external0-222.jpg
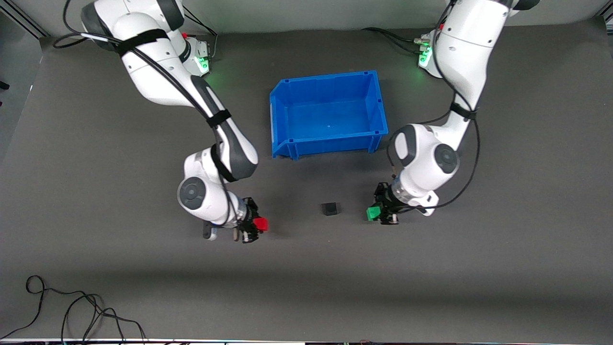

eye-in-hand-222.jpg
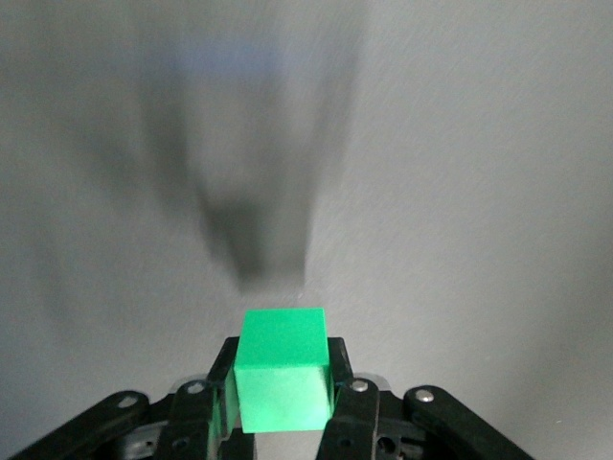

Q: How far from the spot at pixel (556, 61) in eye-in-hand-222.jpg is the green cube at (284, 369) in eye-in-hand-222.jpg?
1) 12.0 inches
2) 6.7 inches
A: 2
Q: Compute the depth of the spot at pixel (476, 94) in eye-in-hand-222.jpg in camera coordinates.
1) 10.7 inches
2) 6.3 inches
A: 2
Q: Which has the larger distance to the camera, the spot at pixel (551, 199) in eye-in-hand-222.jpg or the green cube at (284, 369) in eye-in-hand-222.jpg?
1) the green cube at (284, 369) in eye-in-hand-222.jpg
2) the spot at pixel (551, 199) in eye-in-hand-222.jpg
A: 2
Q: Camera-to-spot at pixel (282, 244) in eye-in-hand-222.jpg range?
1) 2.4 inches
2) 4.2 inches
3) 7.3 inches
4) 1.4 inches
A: 3
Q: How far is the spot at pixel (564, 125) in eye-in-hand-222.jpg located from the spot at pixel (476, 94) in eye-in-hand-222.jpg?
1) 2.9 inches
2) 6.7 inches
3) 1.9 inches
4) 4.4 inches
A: 3
